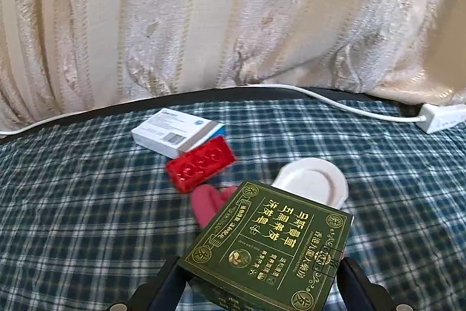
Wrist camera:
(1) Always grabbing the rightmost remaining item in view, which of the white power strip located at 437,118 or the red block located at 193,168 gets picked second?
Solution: The red block.
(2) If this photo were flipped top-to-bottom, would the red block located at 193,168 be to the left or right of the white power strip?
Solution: Left.
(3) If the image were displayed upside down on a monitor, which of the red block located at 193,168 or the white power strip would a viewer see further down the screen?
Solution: The white power strip.
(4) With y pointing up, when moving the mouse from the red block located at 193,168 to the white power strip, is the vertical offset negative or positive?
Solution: Positive.
